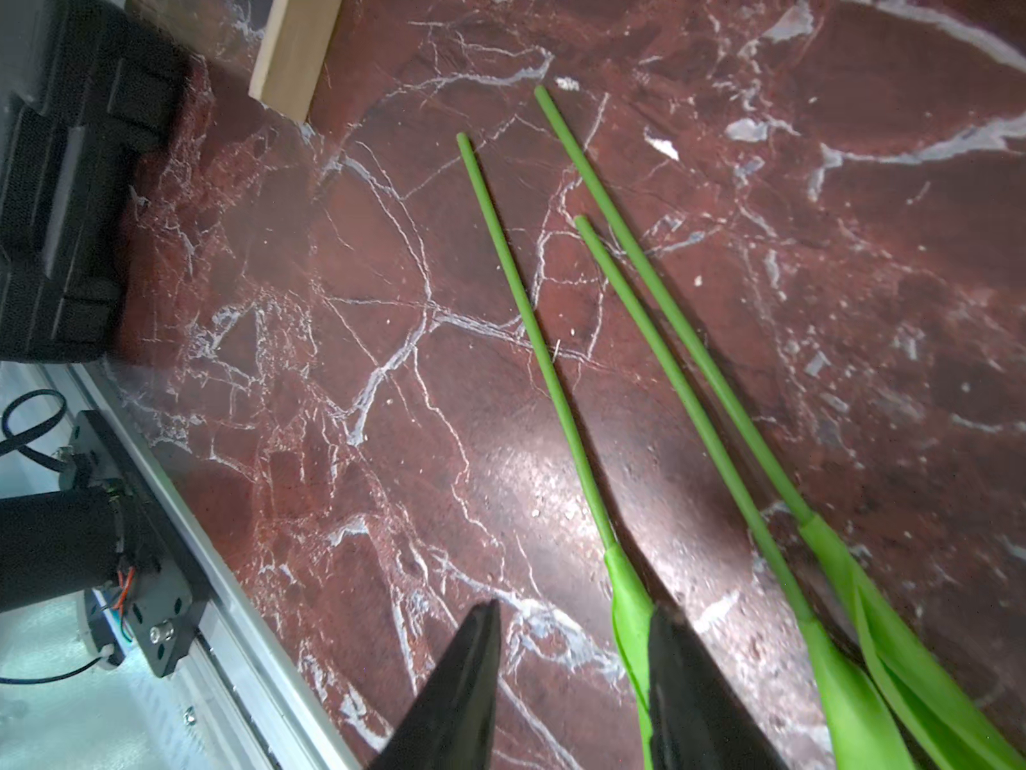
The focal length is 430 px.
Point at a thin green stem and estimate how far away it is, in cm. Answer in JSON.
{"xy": [465, 142], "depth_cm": 18.9}
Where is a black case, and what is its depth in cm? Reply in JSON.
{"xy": [72, 78], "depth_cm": 25.9}
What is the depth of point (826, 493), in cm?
13.2
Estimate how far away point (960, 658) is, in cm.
11.8
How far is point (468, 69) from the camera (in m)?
0.194
